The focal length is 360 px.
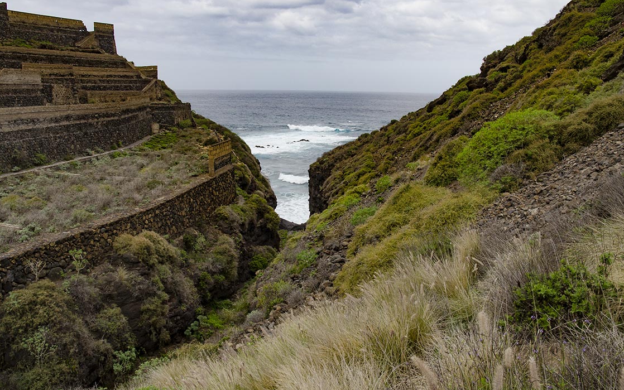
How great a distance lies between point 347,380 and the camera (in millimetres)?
2526

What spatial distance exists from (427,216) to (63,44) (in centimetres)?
3294

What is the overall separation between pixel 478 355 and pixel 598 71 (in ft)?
36.8

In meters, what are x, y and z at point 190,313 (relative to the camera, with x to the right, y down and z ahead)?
(-3.80, 3.69, 11.06)

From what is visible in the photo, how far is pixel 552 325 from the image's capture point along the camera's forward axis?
2635 millimetres

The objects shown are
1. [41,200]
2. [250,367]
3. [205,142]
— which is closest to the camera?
[250,367]

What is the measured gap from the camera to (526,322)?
8.87 feet

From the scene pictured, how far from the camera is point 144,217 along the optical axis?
11.5 meters

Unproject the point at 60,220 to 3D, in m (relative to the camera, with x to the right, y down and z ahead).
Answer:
(-7.16, 0.71, 10.01)

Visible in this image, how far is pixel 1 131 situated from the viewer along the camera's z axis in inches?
552

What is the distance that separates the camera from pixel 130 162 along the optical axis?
1707 centimetres

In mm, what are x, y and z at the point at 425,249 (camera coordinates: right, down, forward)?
(1578, 760, 5019)

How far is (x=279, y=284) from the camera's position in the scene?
808 centimetres

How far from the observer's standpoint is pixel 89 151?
18030mm

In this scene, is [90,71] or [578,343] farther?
[90,71]

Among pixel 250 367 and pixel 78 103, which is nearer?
pixel 250 367

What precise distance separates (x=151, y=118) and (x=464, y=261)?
26.0 m

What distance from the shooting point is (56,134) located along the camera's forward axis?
16522mm

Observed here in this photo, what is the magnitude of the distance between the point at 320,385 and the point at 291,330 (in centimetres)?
144

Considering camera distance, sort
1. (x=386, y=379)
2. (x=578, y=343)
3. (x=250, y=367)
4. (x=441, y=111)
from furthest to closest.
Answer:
(x=441, y=111) → (x=250, y=367) → (x=386, y=379) → (x=578, y=343)

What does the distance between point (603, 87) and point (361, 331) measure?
9.22m

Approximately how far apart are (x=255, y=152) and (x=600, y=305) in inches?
2106
